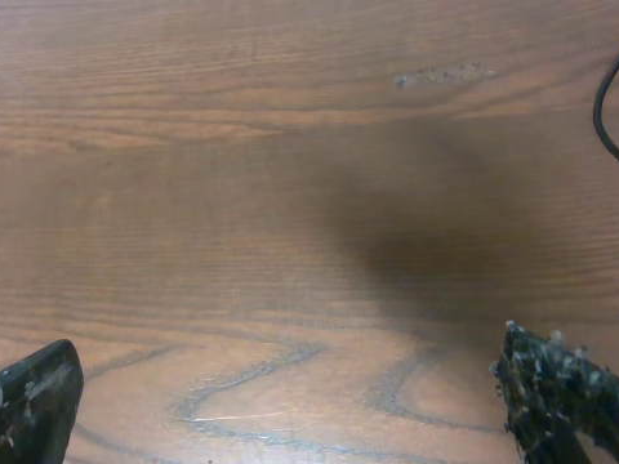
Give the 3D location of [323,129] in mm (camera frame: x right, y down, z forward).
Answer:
(11, -88, 360)

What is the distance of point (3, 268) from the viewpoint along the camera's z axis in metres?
0.343

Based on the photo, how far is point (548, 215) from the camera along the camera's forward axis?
314 mm

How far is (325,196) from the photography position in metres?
0.337

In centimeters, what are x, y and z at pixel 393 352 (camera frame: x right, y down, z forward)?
(5.7, 8.2, 29.1)

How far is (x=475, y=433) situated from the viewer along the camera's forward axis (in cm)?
27.0

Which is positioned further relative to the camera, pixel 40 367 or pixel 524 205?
pixel 524 205

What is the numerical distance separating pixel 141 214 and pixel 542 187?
318 mm

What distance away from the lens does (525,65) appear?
36.2 cm

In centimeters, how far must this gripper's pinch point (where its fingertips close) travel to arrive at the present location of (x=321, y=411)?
20.7

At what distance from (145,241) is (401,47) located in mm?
284

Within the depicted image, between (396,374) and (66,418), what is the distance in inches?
9.26

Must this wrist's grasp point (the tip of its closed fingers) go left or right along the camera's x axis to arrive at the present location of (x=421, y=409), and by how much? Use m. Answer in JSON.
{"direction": "right", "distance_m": 0.079}

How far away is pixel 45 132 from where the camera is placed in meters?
0.391

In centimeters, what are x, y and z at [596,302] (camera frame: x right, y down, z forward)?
(19.0, 4.7, 29.1)

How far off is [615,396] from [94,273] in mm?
347

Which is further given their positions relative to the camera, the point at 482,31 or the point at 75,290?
the point at 482,31

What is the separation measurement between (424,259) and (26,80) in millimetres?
436

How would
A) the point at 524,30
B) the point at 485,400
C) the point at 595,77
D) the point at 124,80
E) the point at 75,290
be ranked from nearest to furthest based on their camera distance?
the point at 485,400 → the point at 75,290 → the point at 595,77 → the point at 524,30 → the point at 124,80

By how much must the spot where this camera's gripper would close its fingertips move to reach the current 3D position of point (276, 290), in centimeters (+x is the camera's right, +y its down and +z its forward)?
(-1.8, 1.0, 21.9)

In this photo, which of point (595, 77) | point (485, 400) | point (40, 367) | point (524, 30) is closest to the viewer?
point (40, 367)

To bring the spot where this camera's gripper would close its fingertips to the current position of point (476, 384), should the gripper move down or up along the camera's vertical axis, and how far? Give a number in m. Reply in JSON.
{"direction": "down", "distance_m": 0.065}

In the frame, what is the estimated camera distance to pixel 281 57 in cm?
39.2

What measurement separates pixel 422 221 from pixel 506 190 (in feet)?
0.219

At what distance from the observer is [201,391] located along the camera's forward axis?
0.294m

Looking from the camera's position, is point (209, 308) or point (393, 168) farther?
point (393, 168)

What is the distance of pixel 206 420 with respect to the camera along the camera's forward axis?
0.286m
